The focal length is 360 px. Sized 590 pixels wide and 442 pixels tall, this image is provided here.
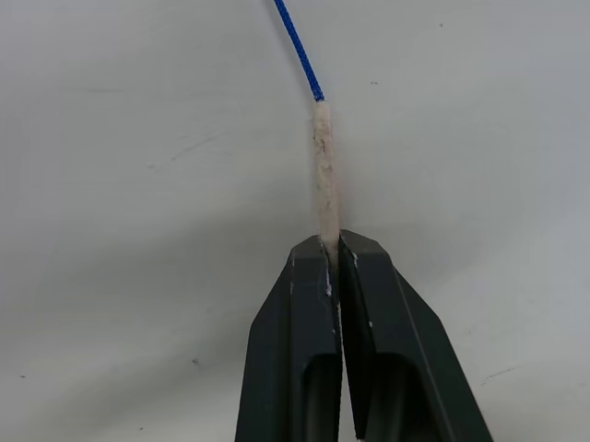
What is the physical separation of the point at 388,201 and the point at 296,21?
0.190 feet

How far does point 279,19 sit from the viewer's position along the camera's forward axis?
0.10 metres

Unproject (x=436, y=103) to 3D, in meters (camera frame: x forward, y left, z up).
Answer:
(0.108, -0.043, 0.034)

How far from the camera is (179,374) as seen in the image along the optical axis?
0.311ft

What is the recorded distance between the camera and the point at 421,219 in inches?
4.07

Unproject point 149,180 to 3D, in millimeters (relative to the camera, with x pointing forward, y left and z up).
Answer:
(96, 39, 10)

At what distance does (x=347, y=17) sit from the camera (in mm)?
105

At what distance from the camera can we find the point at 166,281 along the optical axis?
9.5 centimetres

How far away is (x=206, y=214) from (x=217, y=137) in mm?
21

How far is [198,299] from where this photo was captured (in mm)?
96

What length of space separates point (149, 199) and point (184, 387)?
51mm

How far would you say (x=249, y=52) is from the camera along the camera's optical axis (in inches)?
3.99

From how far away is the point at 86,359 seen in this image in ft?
0.31

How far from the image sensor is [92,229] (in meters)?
0.09

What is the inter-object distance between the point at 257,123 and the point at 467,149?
6.3 cm

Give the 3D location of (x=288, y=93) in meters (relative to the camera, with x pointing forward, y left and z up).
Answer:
(0.102, 0.002, 0.035)

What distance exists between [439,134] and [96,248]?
0.331 ft

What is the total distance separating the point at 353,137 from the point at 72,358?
0.10 metres
